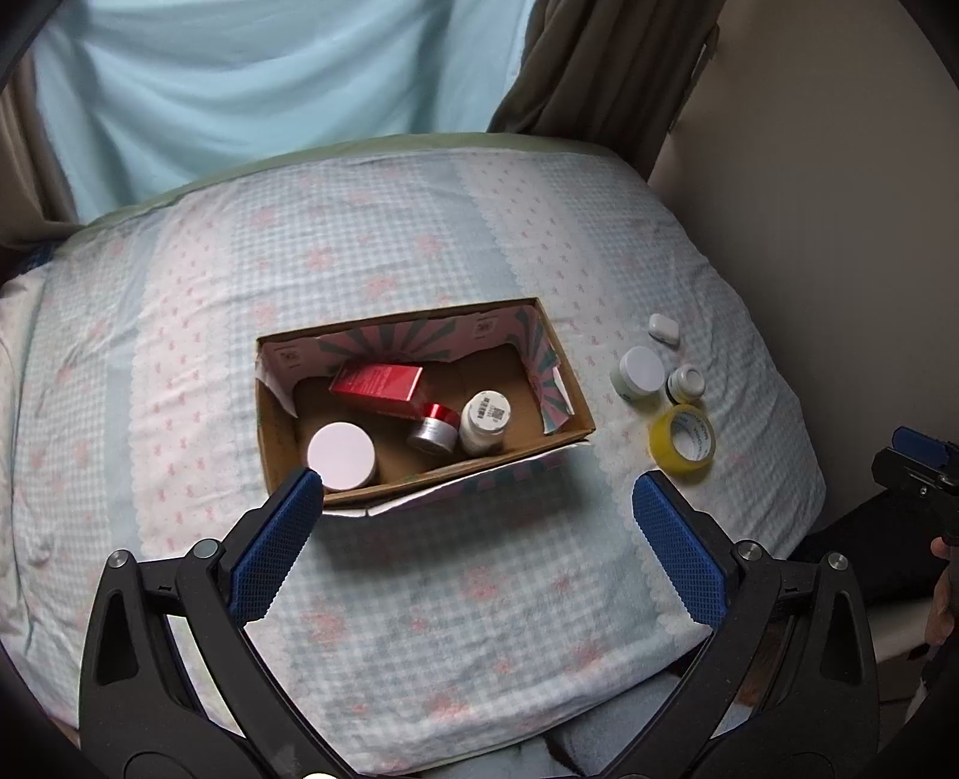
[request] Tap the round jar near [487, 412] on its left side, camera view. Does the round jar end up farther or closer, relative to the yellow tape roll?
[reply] closer
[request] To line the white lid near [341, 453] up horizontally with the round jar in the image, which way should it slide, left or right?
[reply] right
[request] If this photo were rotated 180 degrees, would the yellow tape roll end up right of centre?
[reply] no
